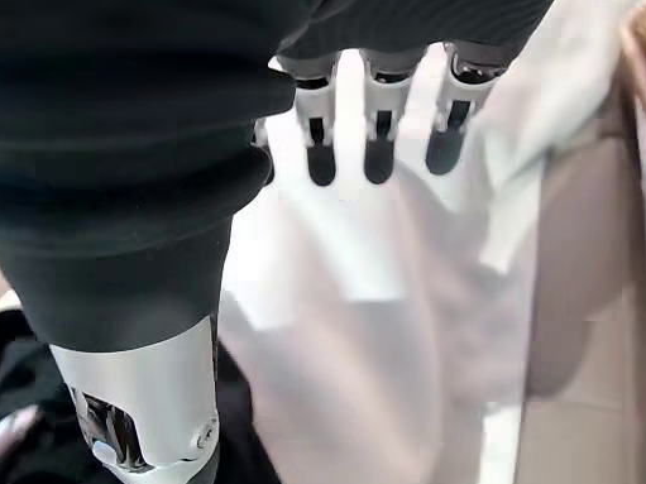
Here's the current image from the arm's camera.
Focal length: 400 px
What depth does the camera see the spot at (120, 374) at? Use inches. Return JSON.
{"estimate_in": 2.9}
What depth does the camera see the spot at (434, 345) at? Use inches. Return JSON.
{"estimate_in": 10.8}
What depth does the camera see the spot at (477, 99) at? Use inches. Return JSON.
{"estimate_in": 5.2}
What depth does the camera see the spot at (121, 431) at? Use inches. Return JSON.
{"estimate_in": 3.2}
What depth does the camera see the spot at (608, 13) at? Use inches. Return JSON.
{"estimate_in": 16.0}
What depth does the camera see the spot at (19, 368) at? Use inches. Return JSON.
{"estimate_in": 9.0}
